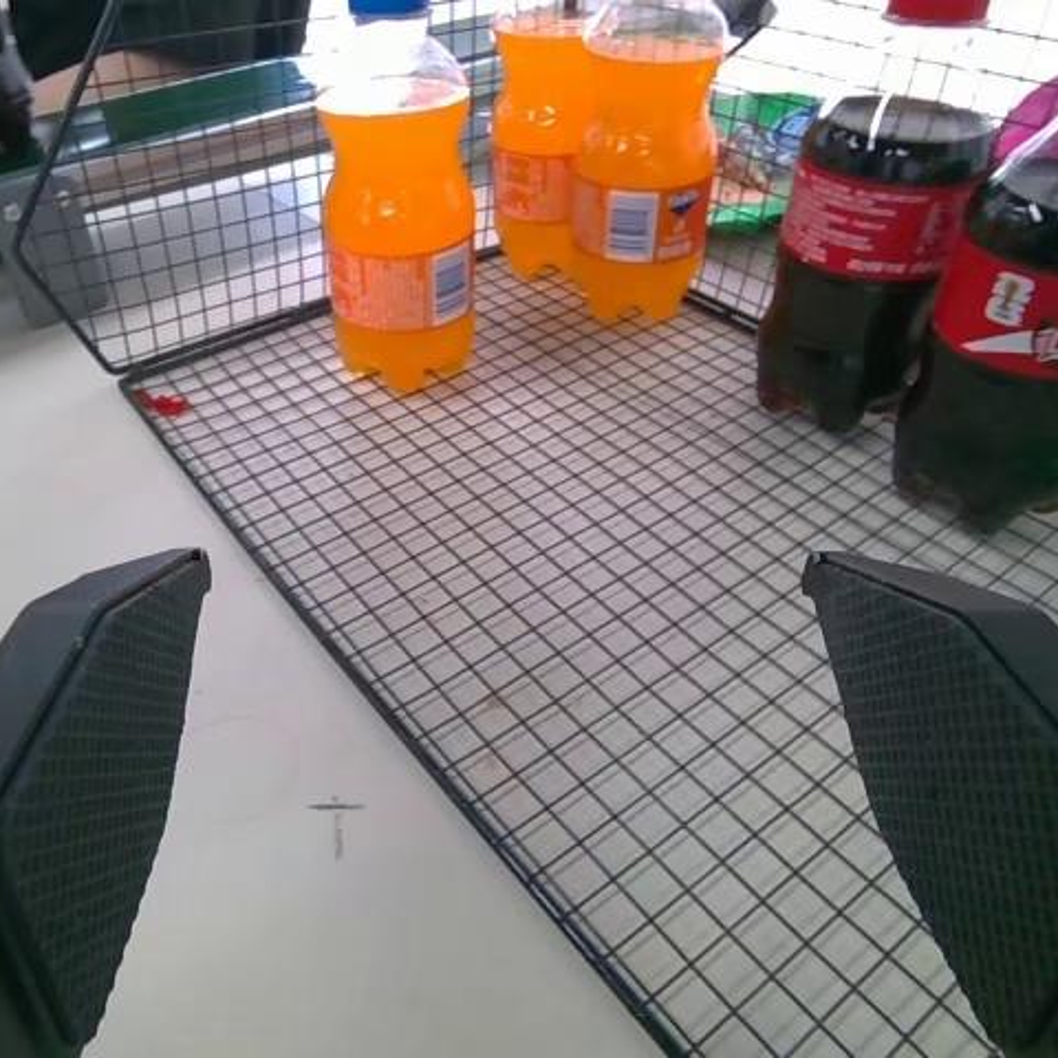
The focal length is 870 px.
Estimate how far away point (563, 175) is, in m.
0.41
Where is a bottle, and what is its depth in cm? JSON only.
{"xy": [400, 203], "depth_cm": 32.1}
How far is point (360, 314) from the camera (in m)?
0.35
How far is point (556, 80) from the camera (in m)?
0.39
